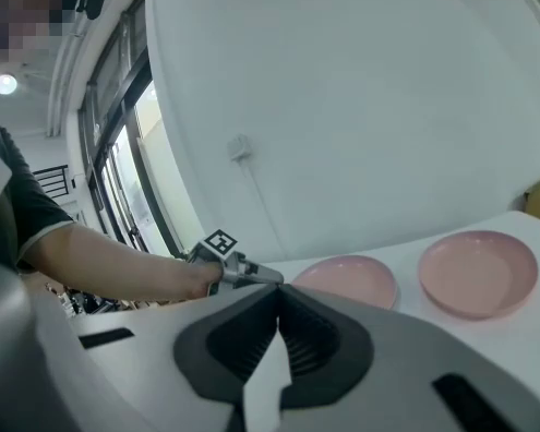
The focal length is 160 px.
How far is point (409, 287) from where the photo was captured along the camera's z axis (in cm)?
27.9

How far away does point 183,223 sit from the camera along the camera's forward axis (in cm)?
141.6

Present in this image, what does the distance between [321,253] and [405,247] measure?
313 millimetres

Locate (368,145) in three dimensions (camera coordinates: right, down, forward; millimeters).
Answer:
(316, -224, 449)

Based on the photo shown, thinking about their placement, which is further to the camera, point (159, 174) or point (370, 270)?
point (159, 174)

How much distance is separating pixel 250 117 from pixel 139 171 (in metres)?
1.474

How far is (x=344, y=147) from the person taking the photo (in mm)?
482

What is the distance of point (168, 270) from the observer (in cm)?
27.4

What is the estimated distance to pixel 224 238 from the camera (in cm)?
33.5

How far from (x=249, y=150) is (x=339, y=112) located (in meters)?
0.358

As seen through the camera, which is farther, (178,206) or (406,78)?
(178,206)

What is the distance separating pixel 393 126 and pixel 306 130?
0.956 ft

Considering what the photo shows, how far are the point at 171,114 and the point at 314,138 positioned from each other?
0.728 metres

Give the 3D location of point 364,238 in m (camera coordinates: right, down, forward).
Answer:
(0.345, 0.087, 0.548)

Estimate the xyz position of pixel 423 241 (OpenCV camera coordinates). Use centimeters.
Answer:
(43.9, 8.3, 36.3)

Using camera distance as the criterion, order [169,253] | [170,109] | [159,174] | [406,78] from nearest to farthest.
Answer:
1. [406,78]
2. [170,109]
3. [159,174]
4. [169,253]

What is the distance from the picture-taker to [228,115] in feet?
1.957

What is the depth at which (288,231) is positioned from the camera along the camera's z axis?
0.664m

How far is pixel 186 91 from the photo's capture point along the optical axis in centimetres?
63.0

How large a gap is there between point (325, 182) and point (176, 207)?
4.434 feet

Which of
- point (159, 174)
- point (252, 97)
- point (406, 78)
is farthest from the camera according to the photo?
point (159, 174)

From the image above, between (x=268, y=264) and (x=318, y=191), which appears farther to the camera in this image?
(x=268, y=264)

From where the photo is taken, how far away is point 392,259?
38.5cm
